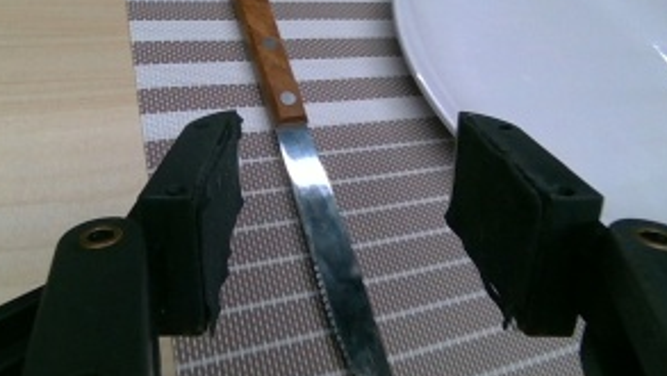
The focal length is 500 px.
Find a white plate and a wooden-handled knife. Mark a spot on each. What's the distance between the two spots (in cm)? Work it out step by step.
White plate: at (563, 48), depth ≈ 26.0 cm
Wooden-handled knife: at (294, 137), depth ≈ 18.9 cm
Gap across the image ≈ 14.7 cm
Depth gap = 26.0 − 18.9 = 7.1 cm
Total distance = √(gap across the image² + depth gap²) = √(14.7² + 7.1²) = 16.3 cm
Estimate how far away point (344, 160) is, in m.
0.193
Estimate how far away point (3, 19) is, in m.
0.186
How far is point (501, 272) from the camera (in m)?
0.084
